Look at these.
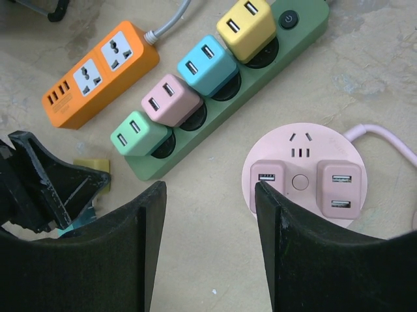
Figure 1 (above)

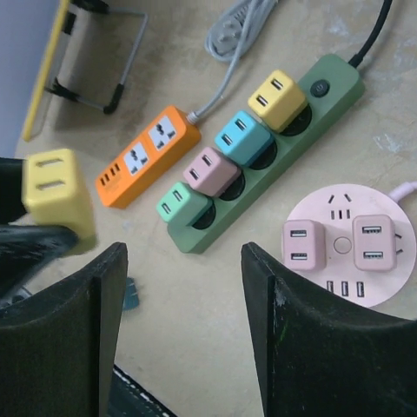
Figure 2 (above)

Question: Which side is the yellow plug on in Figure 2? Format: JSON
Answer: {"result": "right"}

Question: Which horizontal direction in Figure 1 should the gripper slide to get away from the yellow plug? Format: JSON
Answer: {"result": "right"}

